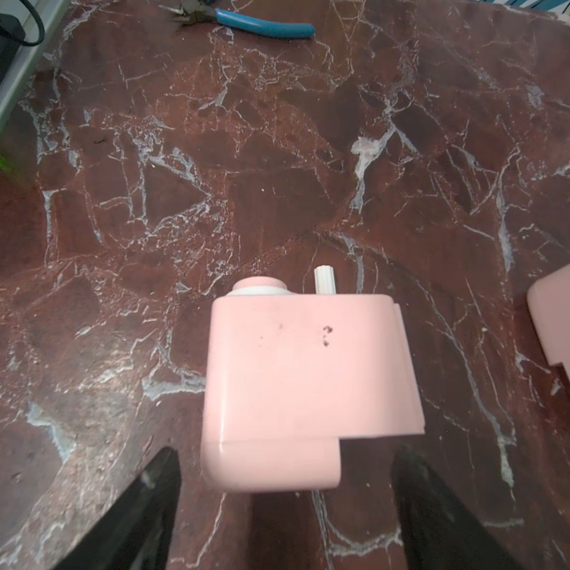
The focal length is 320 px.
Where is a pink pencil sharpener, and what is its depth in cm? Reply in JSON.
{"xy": [307, 363], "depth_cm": 11.6}
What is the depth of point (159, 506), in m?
0.080
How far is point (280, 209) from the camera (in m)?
0.210
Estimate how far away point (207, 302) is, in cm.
18.0
